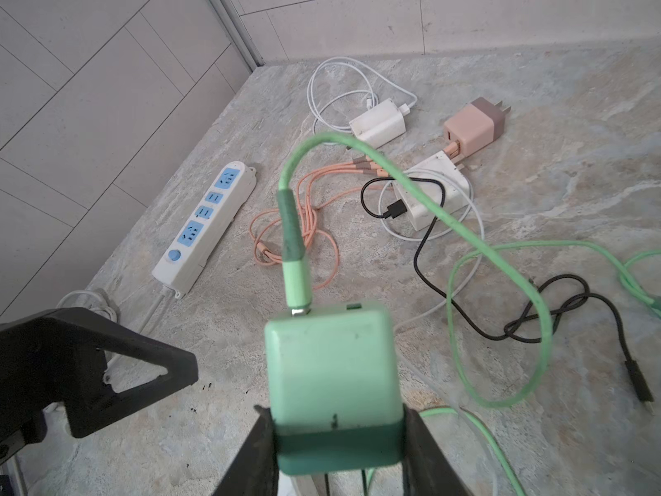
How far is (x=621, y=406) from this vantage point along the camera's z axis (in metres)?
0.164

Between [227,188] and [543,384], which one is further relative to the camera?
[227,188]

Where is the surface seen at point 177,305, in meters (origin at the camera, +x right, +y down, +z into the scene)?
(-0.202, 0.072, 0.376)

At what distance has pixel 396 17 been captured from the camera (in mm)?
436

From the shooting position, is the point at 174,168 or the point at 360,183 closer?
the point at 360,183

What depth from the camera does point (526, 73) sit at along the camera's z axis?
12.78 inches

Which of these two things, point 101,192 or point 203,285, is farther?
point 101,192

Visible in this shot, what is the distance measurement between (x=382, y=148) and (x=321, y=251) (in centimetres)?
15.1

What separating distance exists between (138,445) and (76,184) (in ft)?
1.429

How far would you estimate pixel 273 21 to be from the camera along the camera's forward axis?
574mm

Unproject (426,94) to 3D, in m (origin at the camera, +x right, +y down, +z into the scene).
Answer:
(0.128, -0.189, 0.377)

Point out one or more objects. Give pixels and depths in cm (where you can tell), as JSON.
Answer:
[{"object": "green plug", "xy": [332, 374], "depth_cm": 8.1}, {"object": "green cable", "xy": [290, 223]}]

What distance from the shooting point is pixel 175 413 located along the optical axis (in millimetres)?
297

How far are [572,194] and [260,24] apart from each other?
629mm

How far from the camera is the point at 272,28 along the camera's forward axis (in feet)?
1.928

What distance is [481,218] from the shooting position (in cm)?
26.2

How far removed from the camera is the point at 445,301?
0.238 metres

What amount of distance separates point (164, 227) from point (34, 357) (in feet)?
1.208
